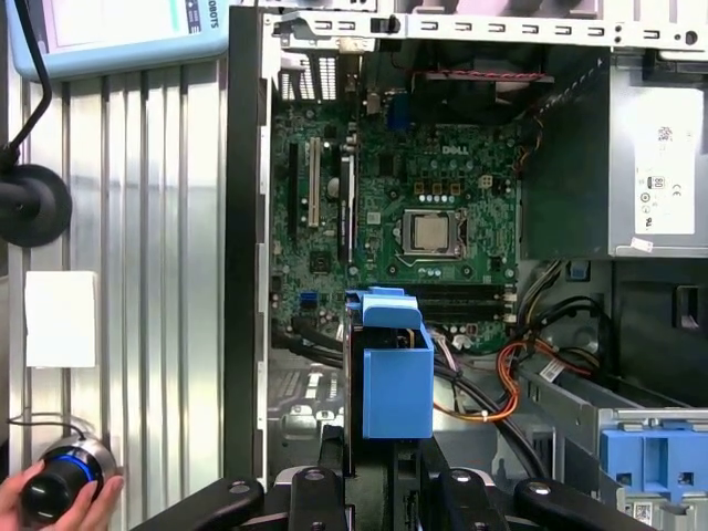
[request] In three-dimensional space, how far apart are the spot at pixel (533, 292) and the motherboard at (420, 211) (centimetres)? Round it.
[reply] About 14 cm
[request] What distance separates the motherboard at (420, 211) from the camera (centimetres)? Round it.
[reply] About 43 cm
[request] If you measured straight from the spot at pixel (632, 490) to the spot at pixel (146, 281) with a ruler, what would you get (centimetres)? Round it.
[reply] About 45 cm
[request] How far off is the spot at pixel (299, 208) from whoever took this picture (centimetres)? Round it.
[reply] About 43 cm
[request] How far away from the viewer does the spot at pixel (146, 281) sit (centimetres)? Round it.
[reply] About 44 cm
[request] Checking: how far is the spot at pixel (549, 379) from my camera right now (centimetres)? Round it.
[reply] About 40 cm
